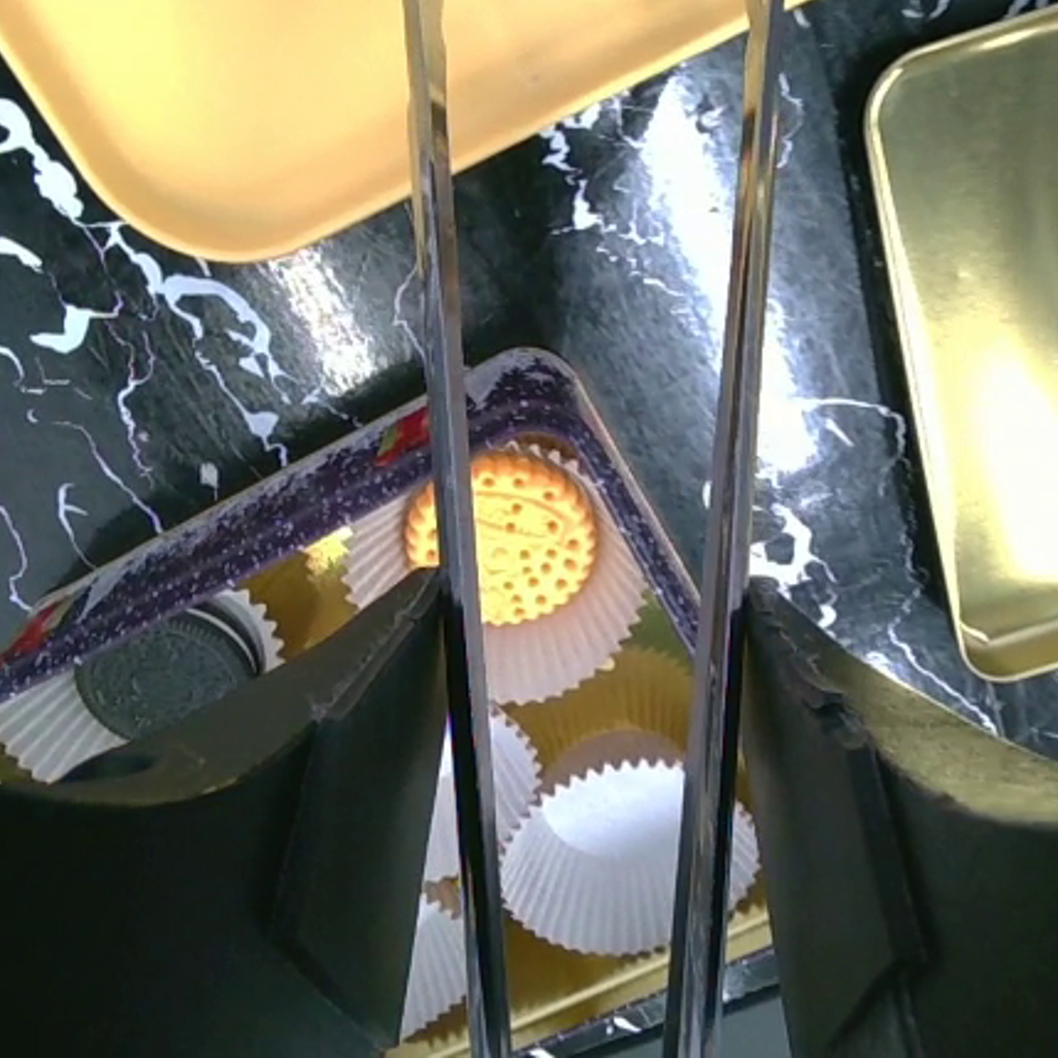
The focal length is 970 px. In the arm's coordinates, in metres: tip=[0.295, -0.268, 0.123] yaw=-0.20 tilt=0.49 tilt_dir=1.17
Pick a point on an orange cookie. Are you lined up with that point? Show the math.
Orange cookie: at (531, 504)
Going straight down, the gripper lands at: (570, 469)
Gap right in the image ≈ -0.007 m
Gap up in the image ≈ -0.025 m
Image right, in the arm's axes = (cos(yaw), sin(yaw)) = (cos(-0.20), sin(-0.20)) = (0.980, -0.199)
Image up, in the arm's axes = (-sin(yaw), cos(yaw)) = (0.199, 0.980)
Move = gap right × image right + gap up × image up = -0.007 × (0.980, -0.199) + (-0.025) × (0.199, 0.980) = (-0.012, -0.023) m
Target = tip + move = (0.295, -0.268) + (-0.012, -0.023) = (0.283, -0.291) m
Distance to move = √((-0.012)² + (-0.023)²) = 0.026 m
Lined up (within 0.02 m)? 0.026 ≥ 0.02, so no
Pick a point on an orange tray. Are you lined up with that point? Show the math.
Orange tray: at (196, 23)
Going straight down, the gripper lands at: (570, 469)
Gap right in the image ≈ -0.078 m
Gap up in the image ≈ 0.086 m
Image right, in the arm's axes = (cos(yaw), sin(yaw)) = (cos(-0.20), sin(-0.20)) = (0.980, -0.199)
Image up, in the arm's axes = (-sin(yaw), cos(yaw)) = (0.199, 0.980)
Move = gap right × image right + gap up × image up = -0.078 × (0.980, -0.199) + 0.086 × (0.199, 0.980) = (-0.059, 0.100) m
Target = tip + move = (0.295, -0.268) + (-0.059, 0.100) = (0.236, -0.168) m
Distance to move = √((-0.059)² + 0.100²) = 0.116 m
Lined up (within 0.02 m)? 0.116 ≥ 0.02, so no
